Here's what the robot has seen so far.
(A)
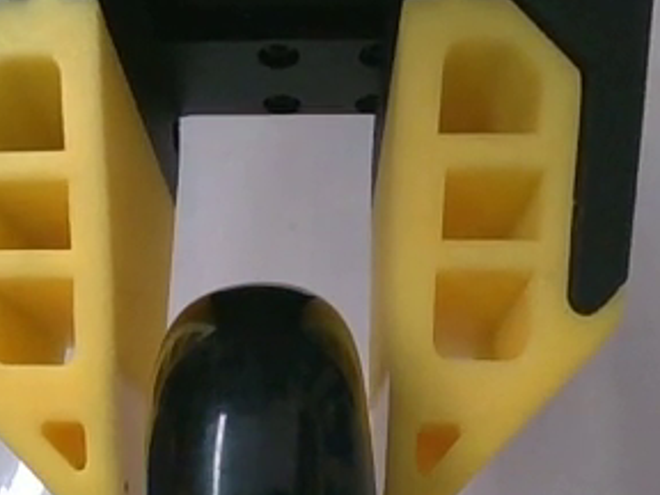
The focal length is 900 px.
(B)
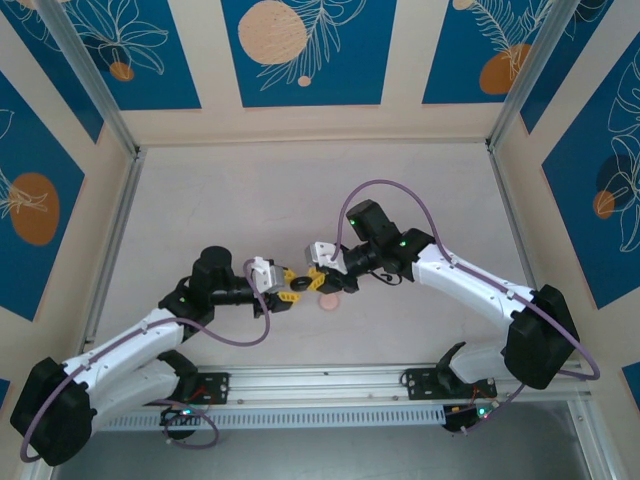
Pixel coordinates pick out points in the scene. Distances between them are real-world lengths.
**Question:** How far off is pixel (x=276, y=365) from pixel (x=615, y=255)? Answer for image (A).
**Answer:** Around 4.2 cm, point to point.

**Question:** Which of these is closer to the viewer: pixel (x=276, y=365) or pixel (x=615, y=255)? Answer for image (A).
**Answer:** Closer: pixel (x=276, y=365)

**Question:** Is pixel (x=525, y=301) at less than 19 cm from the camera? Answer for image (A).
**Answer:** Yep.

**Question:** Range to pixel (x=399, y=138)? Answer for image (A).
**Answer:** The depth is 10.1 cm.

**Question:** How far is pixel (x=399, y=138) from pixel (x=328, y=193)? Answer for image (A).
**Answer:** That's roughly 27.2 cm.

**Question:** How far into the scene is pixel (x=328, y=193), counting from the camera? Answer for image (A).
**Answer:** Roughly 37.2 cm from the viewpoint.

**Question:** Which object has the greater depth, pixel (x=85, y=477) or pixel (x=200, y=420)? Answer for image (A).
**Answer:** The more distant is pixel (x=85, y=477).

